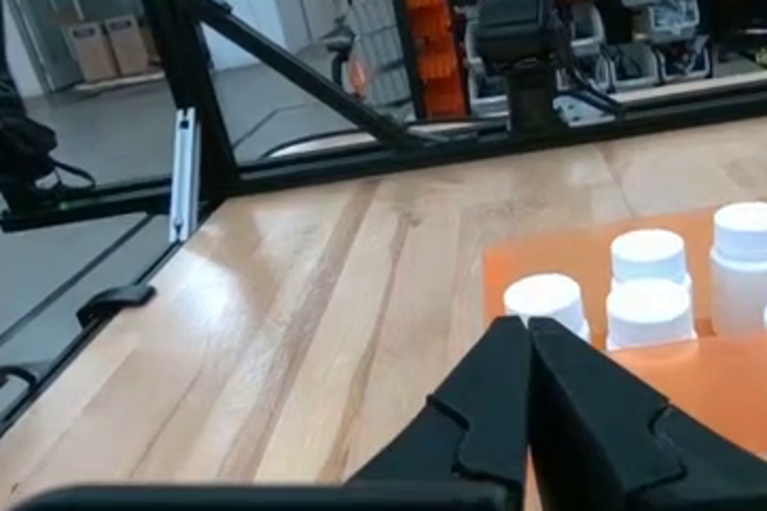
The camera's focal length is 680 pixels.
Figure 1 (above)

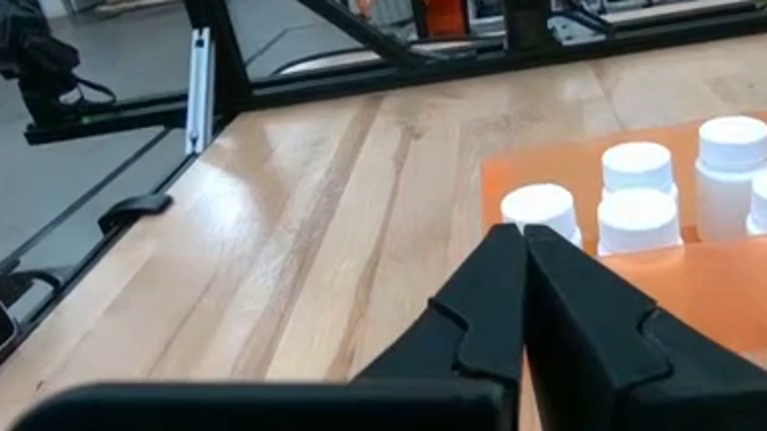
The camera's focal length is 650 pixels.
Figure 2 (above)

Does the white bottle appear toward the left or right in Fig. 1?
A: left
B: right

B

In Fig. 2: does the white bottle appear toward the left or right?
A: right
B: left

A

